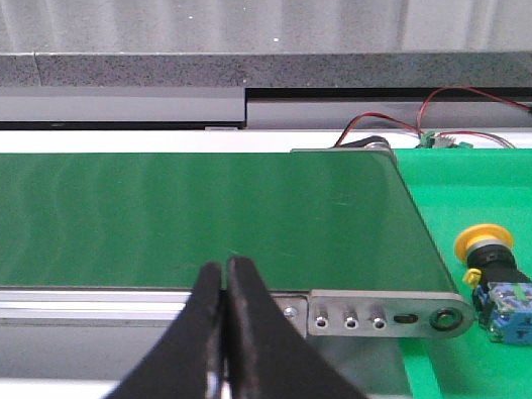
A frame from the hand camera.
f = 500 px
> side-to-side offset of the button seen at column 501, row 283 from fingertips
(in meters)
Right 0.168 m.
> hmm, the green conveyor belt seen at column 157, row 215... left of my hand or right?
Left.
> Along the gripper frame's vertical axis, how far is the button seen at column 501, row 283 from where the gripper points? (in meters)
Down 0.108 m.
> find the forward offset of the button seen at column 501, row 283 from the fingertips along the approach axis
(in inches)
6.6 in.
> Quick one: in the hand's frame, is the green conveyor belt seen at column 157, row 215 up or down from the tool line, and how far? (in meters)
Down 0.073 m.
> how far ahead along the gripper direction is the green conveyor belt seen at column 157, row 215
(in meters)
0.189 m.
